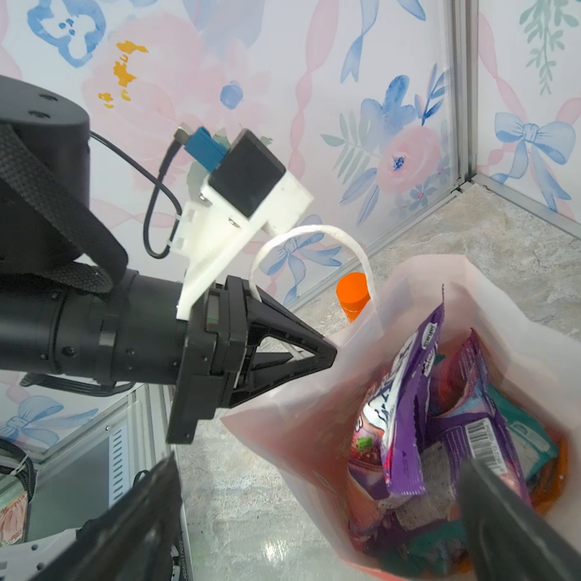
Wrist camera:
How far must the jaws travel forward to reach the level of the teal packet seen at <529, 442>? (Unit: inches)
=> About 4.8 inches.
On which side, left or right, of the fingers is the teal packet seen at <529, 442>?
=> Right.
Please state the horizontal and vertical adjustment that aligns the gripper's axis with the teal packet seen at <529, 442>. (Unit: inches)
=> 6.8 inches right, 5.3 inches down.
